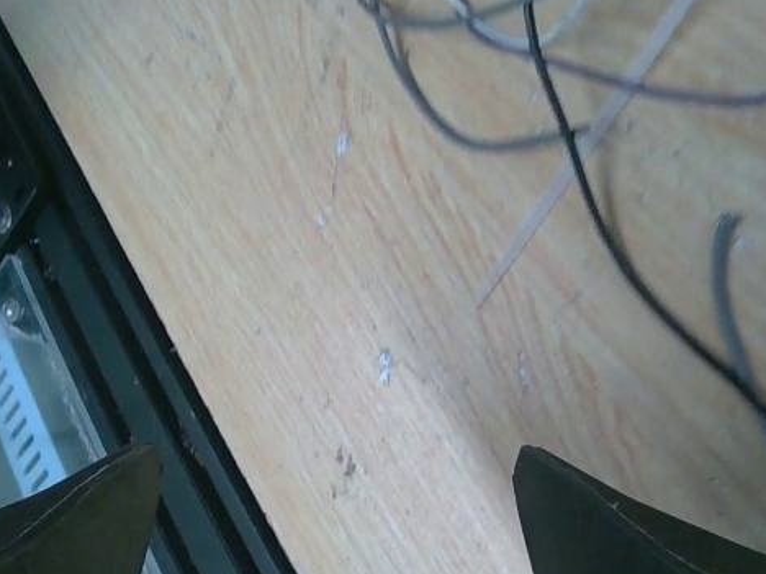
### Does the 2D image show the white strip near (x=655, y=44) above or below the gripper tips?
above

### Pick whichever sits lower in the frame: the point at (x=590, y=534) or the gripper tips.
the point at (x=590, y=534)

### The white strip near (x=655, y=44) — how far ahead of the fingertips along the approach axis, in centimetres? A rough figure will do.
11

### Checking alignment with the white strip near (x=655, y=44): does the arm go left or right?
right

